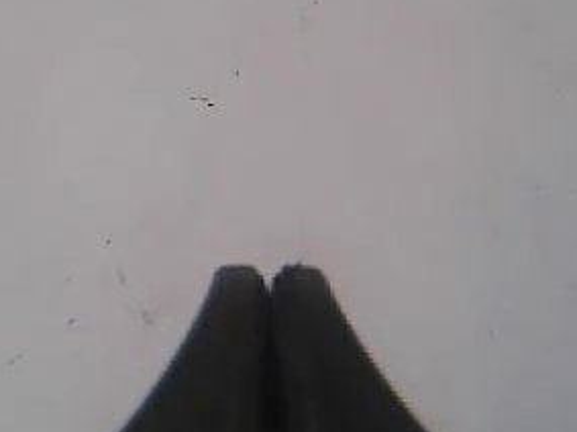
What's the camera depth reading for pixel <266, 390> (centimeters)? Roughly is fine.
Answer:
9cm
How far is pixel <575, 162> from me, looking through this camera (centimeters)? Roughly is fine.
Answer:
26cm
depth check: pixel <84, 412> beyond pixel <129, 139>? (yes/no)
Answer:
No
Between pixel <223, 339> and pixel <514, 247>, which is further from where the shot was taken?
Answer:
Pixel <514, 247>
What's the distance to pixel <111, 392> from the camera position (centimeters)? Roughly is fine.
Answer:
23cm
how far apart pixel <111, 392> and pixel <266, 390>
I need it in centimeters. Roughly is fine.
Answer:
14cm
